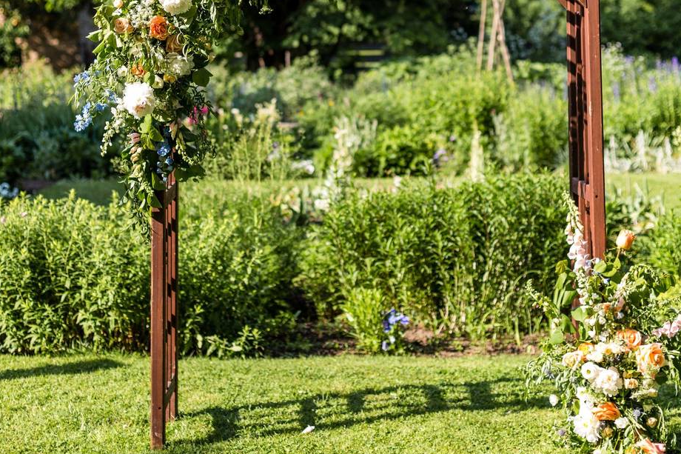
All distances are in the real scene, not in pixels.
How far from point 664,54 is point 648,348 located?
64.0ft

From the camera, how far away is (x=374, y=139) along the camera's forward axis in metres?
9.72

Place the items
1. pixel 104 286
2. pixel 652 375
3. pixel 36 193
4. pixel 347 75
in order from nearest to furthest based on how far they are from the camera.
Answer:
pixel 652 375 < pixel 104 286 < pixel 36 193 < pixel 347 75

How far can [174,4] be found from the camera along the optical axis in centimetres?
288

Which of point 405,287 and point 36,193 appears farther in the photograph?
point 36,193

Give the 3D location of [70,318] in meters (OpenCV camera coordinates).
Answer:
(-1.55, 0.53, 4.79)

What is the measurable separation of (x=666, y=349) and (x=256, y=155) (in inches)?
151

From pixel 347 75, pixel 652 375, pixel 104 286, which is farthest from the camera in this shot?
pixel 347 75

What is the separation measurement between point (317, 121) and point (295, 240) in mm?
4790

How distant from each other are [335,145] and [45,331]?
4.70m

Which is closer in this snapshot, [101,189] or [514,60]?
[101,189]

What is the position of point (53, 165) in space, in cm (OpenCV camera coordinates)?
(-331, -71, 960)

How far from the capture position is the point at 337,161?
683cm

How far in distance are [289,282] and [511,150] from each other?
13.8 ft

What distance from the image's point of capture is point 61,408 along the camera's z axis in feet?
12.9

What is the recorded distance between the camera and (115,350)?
4832 millimetres

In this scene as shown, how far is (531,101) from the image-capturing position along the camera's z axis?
968cm

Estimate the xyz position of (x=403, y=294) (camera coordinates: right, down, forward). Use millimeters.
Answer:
(408, 434, 5356)

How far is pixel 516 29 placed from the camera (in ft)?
63.6

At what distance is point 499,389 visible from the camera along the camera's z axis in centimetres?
428

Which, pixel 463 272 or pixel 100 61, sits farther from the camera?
pixel 463 272

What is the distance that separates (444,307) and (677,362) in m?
2.47

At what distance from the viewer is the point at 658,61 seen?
13.7 m
